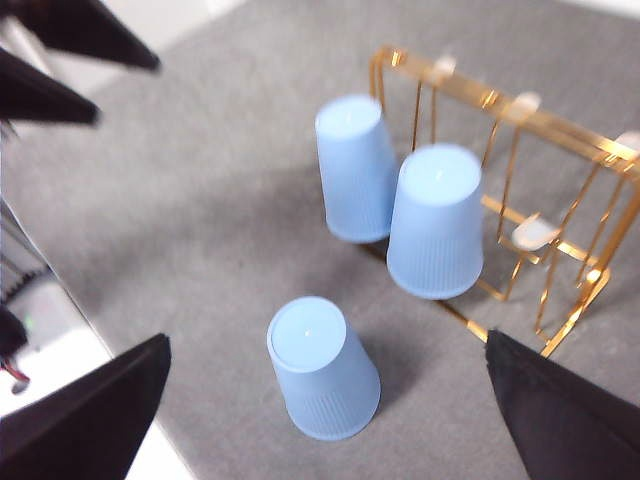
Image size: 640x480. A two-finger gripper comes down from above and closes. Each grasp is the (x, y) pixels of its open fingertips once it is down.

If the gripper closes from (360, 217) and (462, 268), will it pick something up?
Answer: No

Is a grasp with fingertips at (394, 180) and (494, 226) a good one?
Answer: Yes

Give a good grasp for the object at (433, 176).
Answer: [[380, 211], [495, 213]]

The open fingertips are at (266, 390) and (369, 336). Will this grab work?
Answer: Yes

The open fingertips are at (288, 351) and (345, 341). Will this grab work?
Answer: No

